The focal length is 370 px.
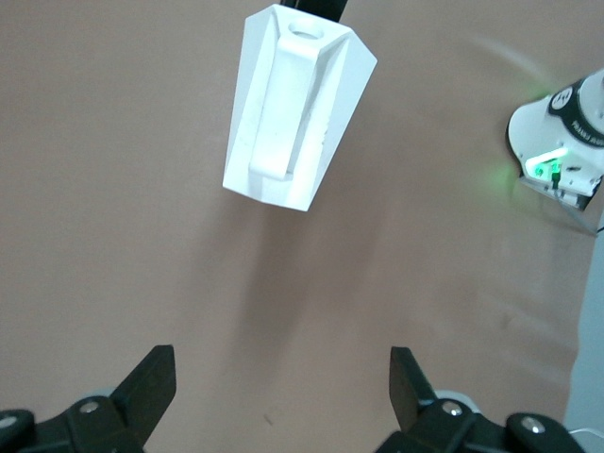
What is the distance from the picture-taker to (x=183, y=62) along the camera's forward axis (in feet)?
2.026

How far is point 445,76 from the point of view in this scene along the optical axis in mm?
724

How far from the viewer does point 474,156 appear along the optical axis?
2.328 feet

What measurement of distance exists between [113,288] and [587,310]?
0.860 meters

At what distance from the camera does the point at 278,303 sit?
589mm

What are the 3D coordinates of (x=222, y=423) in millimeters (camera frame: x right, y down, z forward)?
(-124, 289, 546)

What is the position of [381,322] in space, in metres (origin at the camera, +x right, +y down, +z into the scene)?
(0.130, 0.156, 0.620)

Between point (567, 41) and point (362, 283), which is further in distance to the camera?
point (567, 41)

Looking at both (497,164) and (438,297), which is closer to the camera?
(438,297)

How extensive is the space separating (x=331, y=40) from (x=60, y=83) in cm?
53.3

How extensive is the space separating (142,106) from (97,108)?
66 mm

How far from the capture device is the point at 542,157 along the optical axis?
2.202 feet

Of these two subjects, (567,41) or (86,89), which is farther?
(567,41)

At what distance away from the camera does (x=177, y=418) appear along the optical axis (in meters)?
0.534

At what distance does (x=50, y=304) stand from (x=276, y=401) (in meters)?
0.363

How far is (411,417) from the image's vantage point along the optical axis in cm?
11.9

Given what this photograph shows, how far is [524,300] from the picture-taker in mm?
685

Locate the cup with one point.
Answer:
[297,106]
